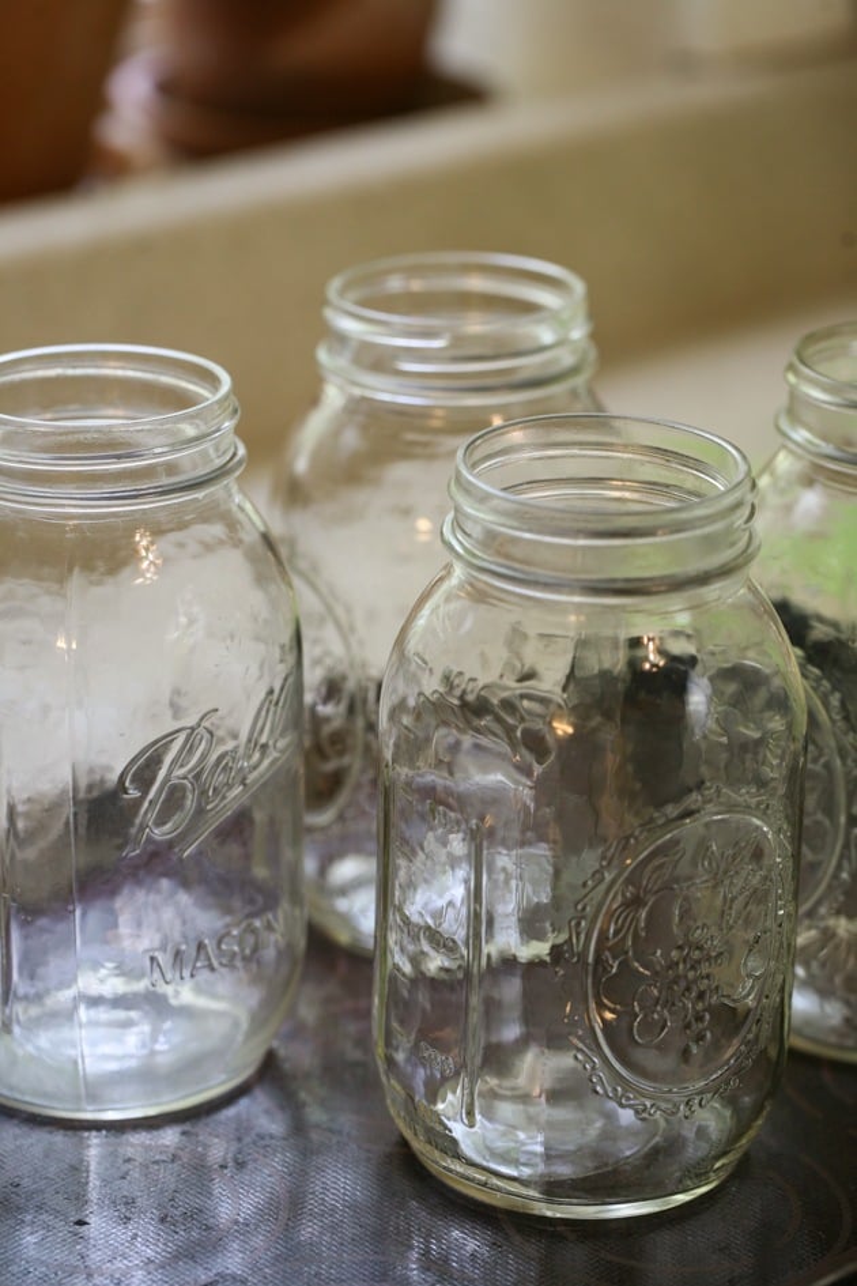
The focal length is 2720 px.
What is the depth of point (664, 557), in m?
0.585
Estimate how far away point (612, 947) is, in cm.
60.5
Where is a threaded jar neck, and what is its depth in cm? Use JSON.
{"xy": [601, 504], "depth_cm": 62.7}
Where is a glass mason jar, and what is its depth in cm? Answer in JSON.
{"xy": [586, 823], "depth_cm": 60.4}
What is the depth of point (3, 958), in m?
0.653
